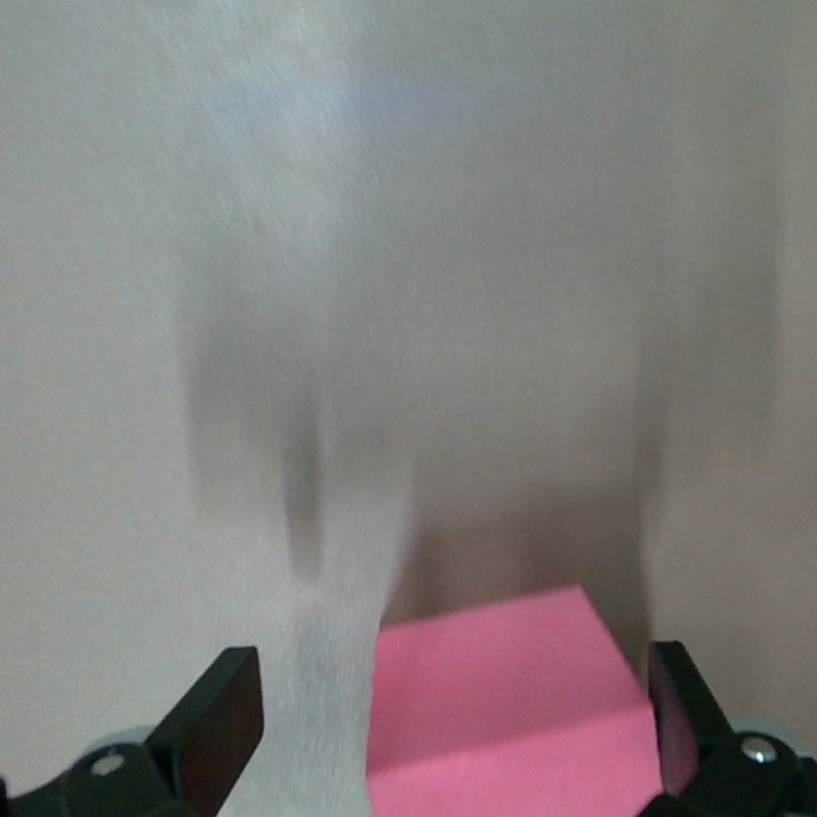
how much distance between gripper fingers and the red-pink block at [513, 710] The red-pink block at [513, 710] sits 0.031 meters from the gripper's fingertips.
